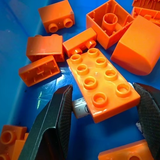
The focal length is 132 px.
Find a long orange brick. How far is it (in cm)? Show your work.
Pixel: (102, 88)
Endpoints: (80, 91), (119, 73)
Span in pixels = √((119 − 80)² + (91 − 73)²) = 43 px
True span ≈ 3.1 cm
Depth = focal length × true span ÷ span in pixels = 132 × 3.1 ÷ 43 = 9.5 cm
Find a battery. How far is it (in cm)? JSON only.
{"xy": [81, 108], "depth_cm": 9.5}
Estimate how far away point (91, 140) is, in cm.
9.9
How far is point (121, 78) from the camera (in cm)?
9.2
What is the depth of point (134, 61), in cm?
10.7
